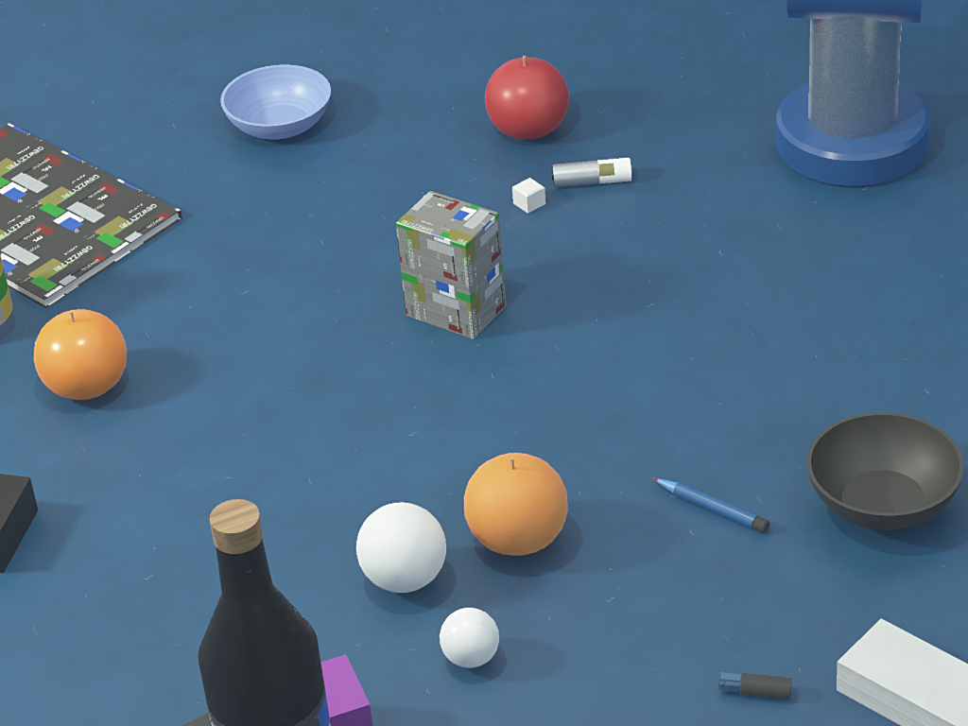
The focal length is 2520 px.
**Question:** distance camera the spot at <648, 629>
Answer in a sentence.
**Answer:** It's about 1.84 meters away.

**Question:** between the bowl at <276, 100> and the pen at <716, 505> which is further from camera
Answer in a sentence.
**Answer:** I'd go with the bowl.

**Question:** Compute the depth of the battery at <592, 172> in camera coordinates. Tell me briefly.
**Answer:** 2.26 meters or so.

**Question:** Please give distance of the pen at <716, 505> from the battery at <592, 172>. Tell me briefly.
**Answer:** About 0.45 meters.

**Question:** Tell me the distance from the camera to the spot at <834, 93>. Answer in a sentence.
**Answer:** I'd estimate 2.22 meters.

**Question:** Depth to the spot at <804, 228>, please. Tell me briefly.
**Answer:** Approximately 2.20 meters.

